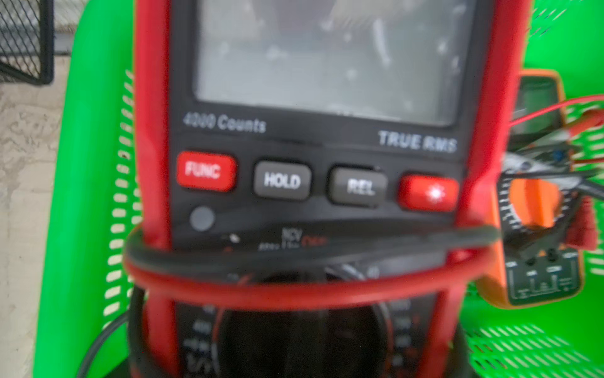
The estimated depth of pixel (396, 117) from the camera is 0.050m.
Measured point to point, pixel (527, 244) and pixel (504, 361) are 0.079m apart.
The segment joining pixel (427, 75) and pixel (349, 49) has a length of 0.020m.
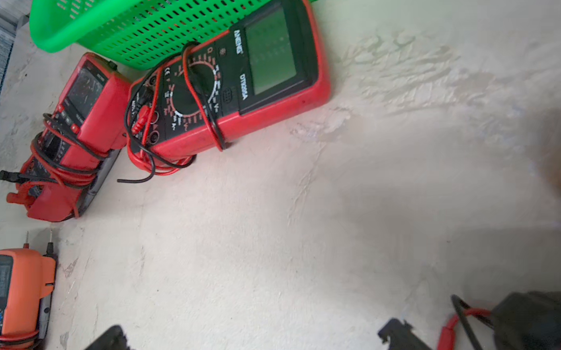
The estimated depth of the red-and-black multimeter at (231, 82) from the camera is 0.215m.
Measured point to point, the red-and-black multimeter at (231, 82) and pixel (179, 41) are 0.096m apart.
The segment joining pixel (211, 123) and pixel (176, 103) has a length of 0.047m.
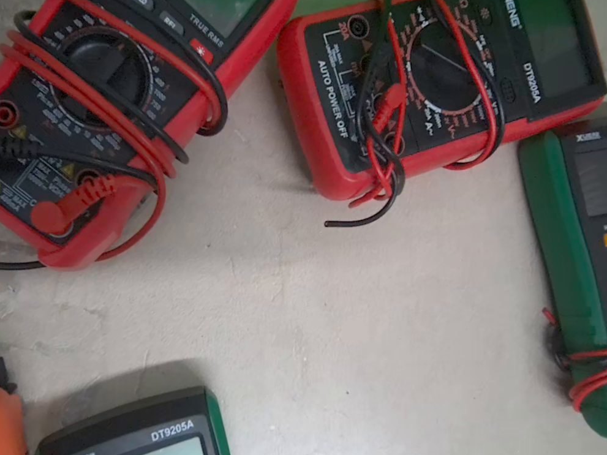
The estimated depth of pixel (176, 447) from the camera is 0.174m.
Measured point to point, pixel (161, 398) and pixel (176, 447) are 0.022m apart.
The segment joining pixel (413, 195) and pixel (320, 303) has a length of 0.082m.
